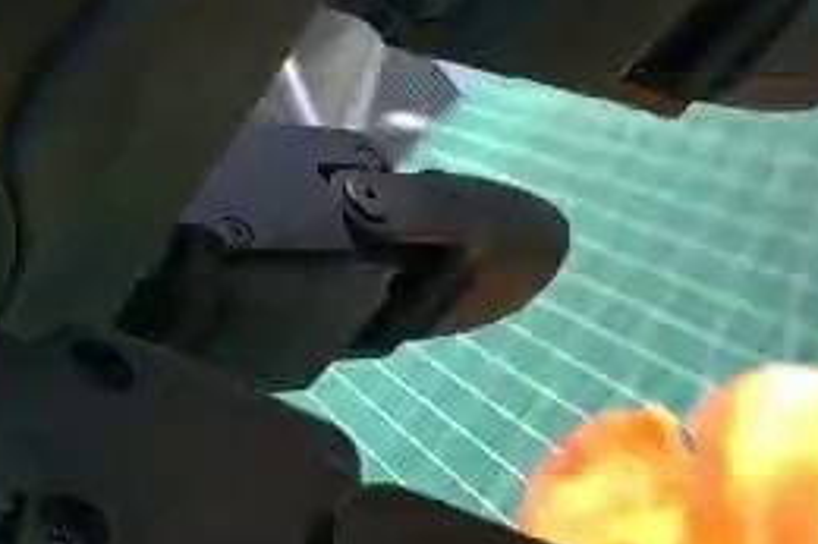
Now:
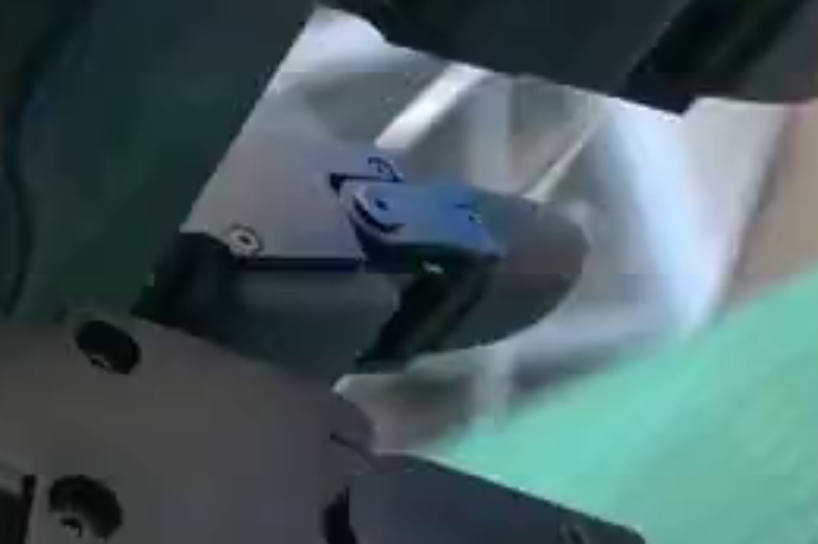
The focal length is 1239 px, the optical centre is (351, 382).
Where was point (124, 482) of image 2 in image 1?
on the gripper
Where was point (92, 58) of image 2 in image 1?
on the gripper
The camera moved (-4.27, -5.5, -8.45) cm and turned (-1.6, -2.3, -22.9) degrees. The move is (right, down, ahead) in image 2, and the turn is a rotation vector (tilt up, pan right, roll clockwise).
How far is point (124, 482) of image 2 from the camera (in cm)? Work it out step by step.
Same point in image 1: it moves with the camera, so can't triangulate
Estimated depth ~ 6.7 cm
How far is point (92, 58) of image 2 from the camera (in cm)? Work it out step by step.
Same point in image 1: it moves with the camera, so can't triangulate
Estimated depth ~ 6.7 cm
